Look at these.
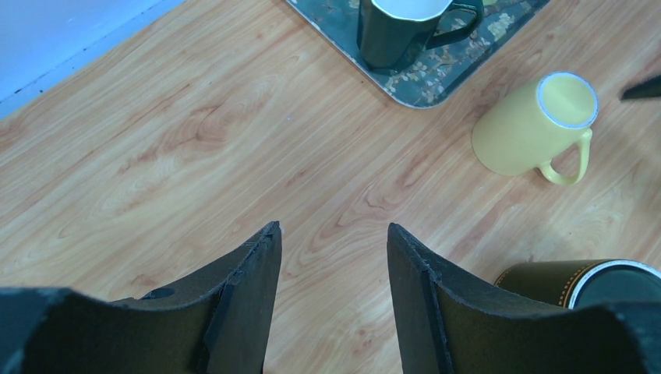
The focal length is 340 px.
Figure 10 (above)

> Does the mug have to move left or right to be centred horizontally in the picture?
Left
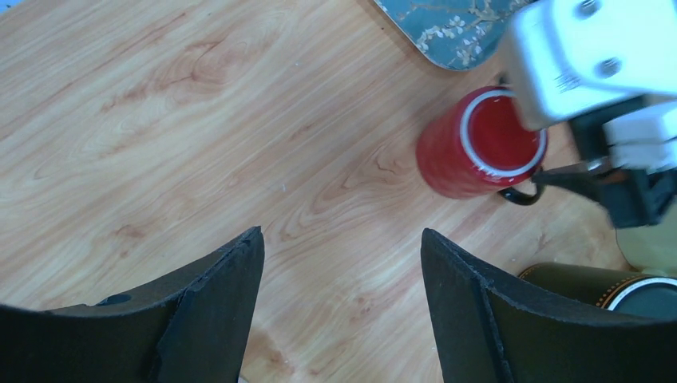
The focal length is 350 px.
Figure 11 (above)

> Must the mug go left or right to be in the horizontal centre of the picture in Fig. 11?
Left
